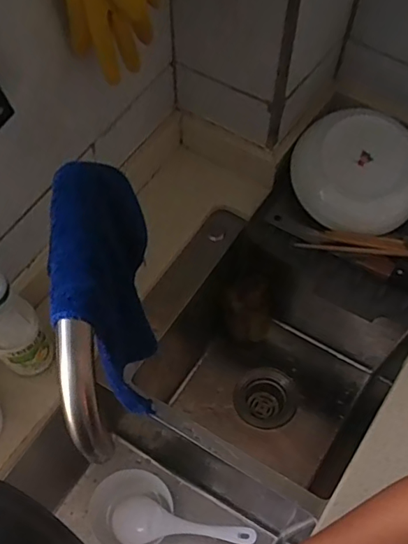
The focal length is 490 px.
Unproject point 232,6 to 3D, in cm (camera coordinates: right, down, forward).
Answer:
(3.5, -29.7, 70.8)

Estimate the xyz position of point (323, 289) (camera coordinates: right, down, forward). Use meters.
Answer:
(0.169, 0.040, 0.713)

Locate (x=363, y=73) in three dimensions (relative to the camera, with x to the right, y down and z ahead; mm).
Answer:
(237, -266, 836)

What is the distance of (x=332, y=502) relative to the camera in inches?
20.99

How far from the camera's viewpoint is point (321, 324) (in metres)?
0.872

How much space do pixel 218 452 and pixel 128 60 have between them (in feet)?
1.477

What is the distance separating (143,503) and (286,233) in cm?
45.4

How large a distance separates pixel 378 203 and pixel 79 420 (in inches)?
22.64

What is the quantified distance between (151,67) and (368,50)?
30.9 centimetres

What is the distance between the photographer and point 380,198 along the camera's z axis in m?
0.742

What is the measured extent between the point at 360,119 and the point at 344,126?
0.95 inches

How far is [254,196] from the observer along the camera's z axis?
31.04 inches

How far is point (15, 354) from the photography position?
0.564 m

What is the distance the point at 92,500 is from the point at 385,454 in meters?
0.444

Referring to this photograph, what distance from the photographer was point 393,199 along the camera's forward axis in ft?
2.433

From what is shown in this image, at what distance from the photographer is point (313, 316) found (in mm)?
873

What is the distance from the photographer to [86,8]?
1.827 feet

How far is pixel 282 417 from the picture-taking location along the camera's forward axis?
2.688 ft
